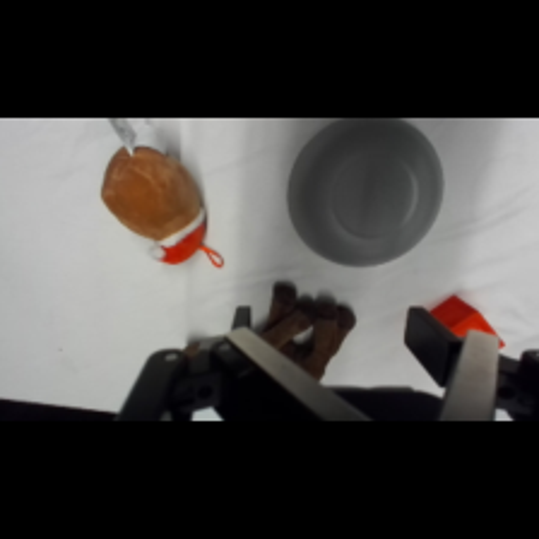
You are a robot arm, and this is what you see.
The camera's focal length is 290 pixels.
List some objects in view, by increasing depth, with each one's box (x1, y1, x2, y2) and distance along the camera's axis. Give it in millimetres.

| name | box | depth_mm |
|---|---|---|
| orange brown toy | [101, 147, 224, 267] | 286 |
| gray bowl | [289, 118, 443, 267] | 294 |
| red block | [431, 296, 505, 349] | 356 |
| brown plush toy | [262, 284, 356, 380] | 377 |

